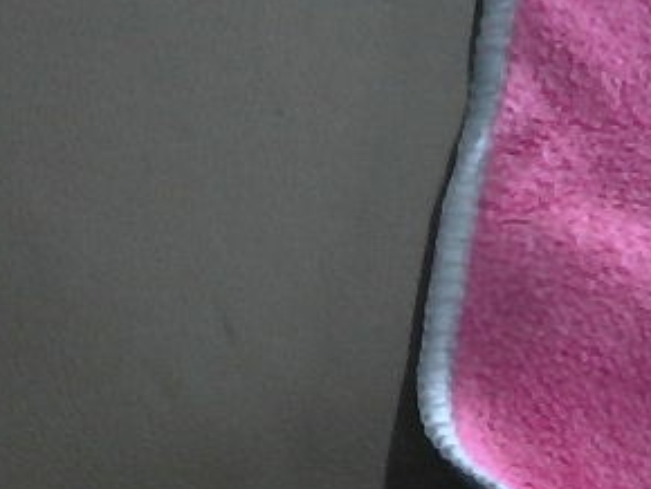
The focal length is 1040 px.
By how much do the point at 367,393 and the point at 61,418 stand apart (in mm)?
50

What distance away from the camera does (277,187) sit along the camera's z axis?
182 millimetres

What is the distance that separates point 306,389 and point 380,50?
0.061m

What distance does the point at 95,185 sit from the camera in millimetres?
180

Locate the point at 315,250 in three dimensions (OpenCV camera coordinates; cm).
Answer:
(-0.2, 0.1, 18.1)

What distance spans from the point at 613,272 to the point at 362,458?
5.4 cm

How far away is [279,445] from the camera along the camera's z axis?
17.6cm

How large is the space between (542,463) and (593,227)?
0.139 ft

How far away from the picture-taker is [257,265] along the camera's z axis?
0.590ft

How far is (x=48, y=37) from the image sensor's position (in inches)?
7.17

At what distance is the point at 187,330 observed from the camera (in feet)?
0.583

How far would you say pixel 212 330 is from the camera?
17.8 centimetres

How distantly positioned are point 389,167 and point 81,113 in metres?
0.052

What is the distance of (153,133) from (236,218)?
0.065 ft

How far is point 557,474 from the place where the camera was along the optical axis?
0.580ft

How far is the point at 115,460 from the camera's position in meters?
0.174

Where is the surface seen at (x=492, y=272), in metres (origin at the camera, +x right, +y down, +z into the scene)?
(0.029, 0.005, 0.180)

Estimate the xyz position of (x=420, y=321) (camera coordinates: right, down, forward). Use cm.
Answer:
(1.7, 1.3, 18.1)
